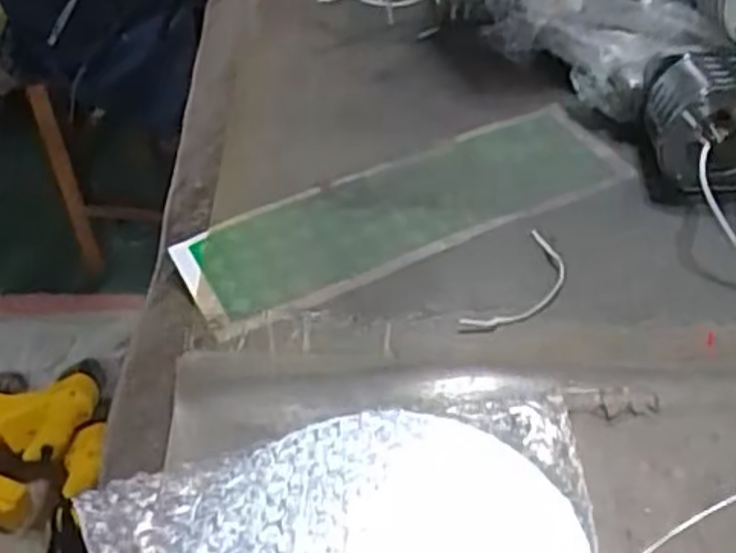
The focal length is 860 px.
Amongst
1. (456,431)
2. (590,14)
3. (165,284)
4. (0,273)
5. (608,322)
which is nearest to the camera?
(456,431)

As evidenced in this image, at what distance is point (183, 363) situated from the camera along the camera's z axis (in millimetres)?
307

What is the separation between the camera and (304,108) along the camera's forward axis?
443mm

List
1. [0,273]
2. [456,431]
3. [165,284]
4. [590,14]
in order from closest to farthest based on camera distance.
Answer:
[456,431] < [165,284] < [590,14] < [0,273]

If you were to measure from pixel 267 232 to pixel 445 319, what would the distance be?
8.8cm

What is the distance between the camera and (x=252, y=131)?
42.8 cm

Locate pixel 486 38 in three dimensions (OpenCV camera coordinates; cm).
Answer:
(6.2, -12.4, 44.5)

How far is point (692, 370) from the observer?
0.31m

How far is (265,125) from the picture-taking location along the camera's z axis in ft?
1.42

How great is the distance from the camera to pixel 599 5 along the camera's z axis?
16.65 inches

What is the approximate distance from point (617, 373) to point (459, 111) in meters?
0.17

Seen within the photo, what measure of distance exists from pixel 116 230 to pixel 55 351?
0.26 m

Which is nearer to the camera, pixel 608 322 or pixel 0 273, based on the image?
pixel 608 322

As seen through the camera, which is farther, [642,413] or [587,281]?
[587,281]

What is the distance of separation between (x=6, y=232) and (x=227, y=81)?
1291 millimetres

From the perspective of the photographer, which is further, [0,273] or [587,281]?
[0,273]

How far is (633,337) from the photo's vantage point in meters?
0.32

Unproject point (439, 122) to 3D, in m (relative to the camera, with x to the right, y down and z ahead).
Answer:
(0.035, -0.075, 0.414)

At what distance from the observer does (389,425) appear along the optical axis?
0.28 m

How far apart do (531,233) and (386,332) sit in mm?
82

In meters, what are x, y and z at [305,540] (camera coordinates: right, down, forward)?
(-0.018, 0.077, 0.250)

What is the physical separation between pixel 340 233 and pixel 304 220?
18mm

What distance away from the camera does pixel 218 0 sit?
51.1 centimetres
